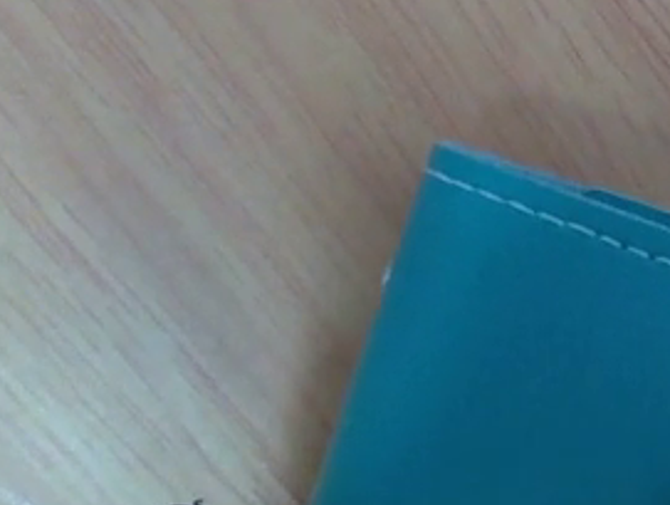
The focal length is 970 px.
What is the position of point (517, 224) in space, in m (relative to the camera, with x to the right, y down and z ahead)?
(0.019, -0.003, 0.097)

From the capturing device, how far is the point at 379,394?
103 millimetres

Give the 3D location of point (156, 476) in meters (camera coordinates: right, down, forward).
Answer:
(-0.021, 0.027, 0.122)

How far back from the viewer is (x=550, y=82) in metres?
0.11

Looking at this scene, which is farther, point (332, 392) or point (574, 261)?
point (332, 392)

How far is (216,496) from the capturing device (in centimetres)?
12.2

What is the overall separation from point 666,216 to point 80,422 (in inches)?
2.93

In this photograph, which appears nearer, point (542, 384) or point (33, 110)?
point (542, 384)

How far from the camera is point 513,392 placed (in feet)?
0.32

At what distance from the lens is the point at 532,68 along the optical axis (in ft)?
0.37

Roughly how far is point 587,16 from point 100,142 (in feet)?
0.20

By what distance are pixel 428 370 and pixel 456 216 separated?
1.6 cm

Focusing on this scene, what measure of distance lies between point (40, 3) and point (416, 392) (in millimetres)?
63

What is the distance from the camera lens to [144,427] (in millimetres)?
122

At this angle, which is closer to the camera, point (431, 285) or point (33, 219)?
point (431, 285)

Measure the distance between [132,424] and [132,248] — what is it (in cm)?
2.1

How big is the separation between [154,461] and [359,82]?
2.05 inches

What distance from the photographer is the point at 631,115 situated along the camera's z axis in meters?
0.11

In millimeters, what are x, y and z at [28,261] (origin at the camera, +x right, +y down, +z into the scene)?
(-36, 1, 121)

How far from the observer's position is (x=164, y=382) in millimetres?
121

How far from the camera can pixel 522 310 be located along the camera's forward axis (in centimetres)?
9.8
